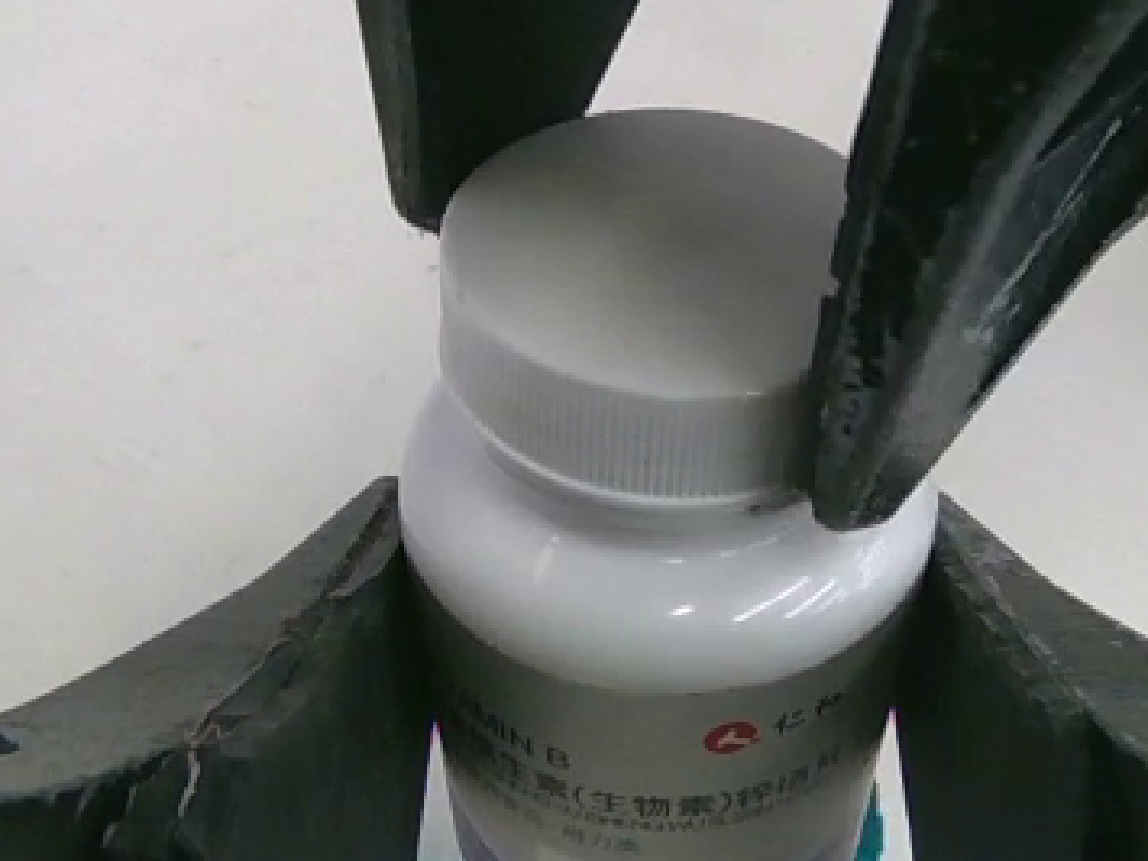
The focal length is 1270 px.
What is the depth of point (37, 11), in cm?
38.7
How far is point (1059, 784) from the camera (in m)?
0.079
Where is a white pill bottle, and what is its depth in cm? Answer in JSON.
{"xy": [654, 639], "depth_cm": 10.0}
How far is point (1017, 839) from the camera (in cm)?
9.0
